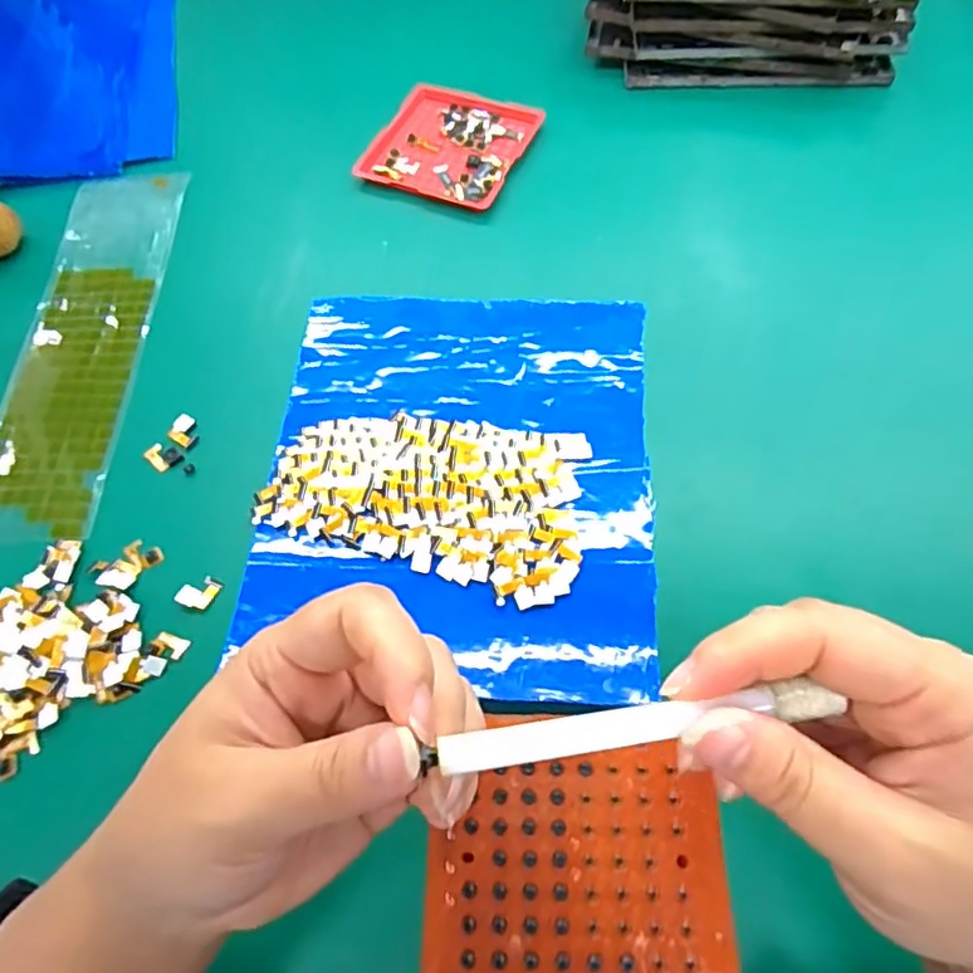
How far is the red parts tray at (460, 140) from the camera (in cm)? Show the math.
Edges: (352, 173), (544, 113)
Actual size across the line of sight ≈ 13.7 cm
Size in the image = sqrt((544 - 352)^2 + (173 - 113)^2) = 201 px
Focal length ≈ 700 px
Depth = focal length * actual size / size in the image = 700 * 13.7 / 201 = 47.7 cm
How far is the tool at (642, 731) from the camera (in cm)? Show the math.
Edges: (436, 760), (840, 694)
Actual size across the line of sight ≈ 9.7 cm
Size in the image = sqrt((840 - 436)^2 + (760 - 694)^2) = 409 px
Depth = focal length * actual size / size in the image = 700 * 9.7 / 409 = 16.6 cm
